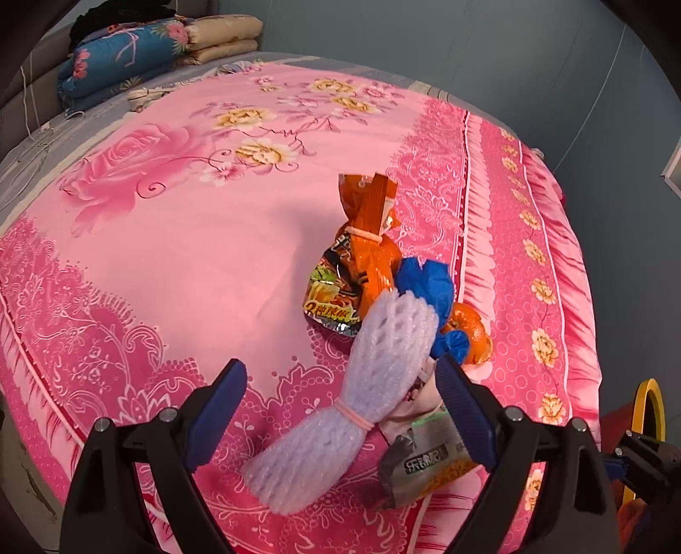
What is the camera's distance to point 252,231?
252 millimetres

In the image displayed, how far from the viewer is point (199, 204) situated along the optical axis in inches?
10.23

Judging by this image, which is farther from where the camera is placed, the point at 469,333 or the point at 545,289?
the point at 545,289

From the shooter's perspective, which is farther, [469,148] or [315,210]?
[469,148]

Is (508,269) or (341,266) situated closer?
(341,266)

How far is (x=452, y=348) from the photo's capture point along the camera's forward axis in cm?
17.6

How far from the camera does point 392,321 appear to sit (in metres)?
0.138

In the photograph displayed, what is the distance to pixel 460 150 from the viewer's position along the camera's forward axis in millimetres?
453

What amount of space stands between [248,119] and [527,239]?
537 millimetres

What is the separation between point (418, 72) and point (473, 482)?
1.681 meters

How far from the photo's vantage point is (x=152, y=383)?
0.151 m

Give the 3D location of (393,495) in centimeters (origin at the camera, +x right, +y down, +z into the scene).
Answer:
(2.7, 10.4, 10.0)

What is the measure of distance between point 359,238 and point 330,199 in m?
0.127

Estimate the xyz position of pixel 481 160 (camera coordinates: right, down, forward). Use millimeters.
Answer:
(310, -283, 464)

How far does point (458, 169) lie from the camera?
39.3 cm

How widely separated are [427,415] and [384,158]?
0.375 metres

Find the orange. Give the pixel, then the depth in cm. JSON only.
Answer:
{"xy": [468, 333], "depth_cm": 19.1}

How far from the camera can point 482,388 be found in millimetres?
85
